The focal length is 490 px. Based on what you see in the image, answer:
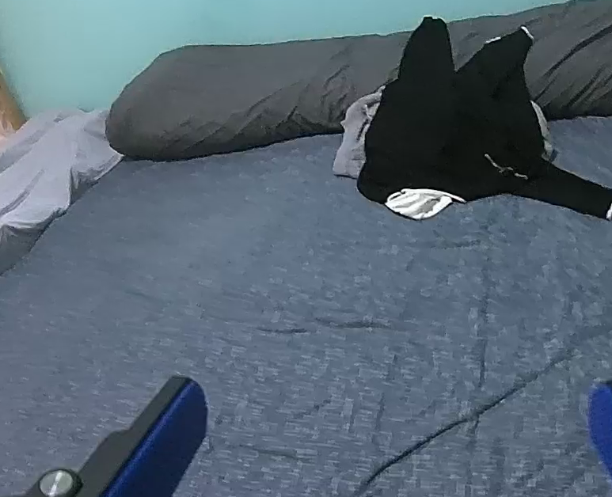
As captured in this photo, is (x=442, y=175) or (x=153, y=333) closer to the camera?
(x=153, y=333)

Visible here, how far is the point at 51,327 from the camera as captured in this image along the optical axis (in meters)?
0.849

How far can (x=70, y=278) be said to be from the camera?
974mm

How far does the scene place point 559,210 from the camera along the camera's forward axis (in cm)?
72.1

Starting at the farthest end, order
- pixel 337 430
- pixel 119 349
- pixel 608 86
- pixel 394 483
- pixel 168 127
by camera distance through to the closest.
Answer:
pixel 168 127
pixel 608 86
pixel 119 349
pixel 337 430
pixel 394 483

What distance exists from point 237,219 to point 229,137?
1.032 ft

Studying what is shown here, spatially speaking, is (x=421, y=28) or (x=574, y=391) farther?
(x=421, y=28)

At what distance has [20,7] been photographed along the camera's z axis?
5.091 ft

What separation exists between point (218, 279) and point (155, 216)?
13.92 inches

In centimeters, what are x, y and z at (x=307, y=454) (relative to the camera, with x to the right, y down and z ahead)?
(-0.5, 23.4, 52.1)

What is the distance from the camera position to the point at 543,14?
0.976 metres

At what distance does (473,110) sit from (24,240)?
3.736ft

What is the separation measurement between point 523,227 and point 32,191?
1326 mm

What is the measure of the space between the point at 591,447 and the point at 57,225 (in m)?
1.285

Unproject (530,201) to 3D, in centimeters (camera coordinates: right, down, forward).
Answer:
(37.9, -8.2, 76.4)

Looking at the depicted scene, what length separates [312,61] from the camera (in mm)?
1158

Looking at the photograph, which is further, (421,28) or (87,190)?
(87,190)

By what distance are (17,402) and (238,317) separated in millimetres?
434

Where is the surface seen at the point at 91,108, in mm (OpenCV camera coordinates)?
(-859, -534, 1720)

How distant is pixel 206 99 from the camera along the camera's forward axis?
47.72 inches

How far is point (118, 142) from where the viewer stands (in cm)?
134.6

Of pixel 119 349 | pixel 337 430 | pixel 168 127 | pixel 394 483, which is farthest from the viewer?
pixel 168 127

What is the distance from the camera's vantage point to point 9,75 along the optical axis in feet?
5.820
